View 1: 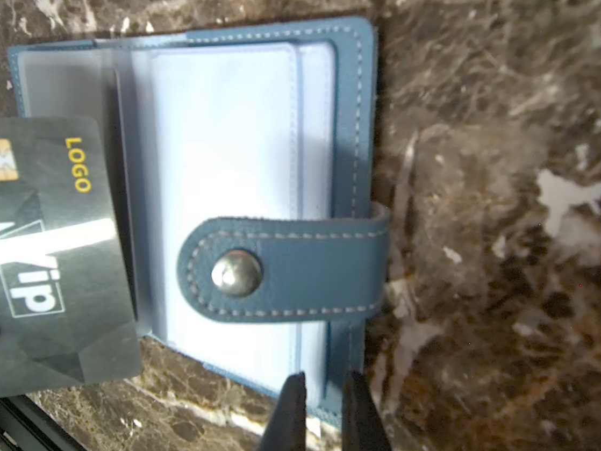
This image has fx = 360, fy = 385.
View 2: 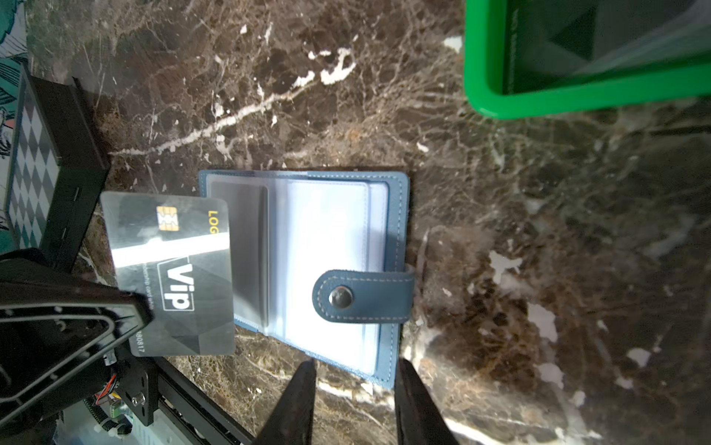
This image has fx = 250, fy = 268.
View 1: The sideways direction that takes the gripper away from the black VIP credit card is right.
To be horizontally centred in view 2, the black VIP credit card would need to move right.
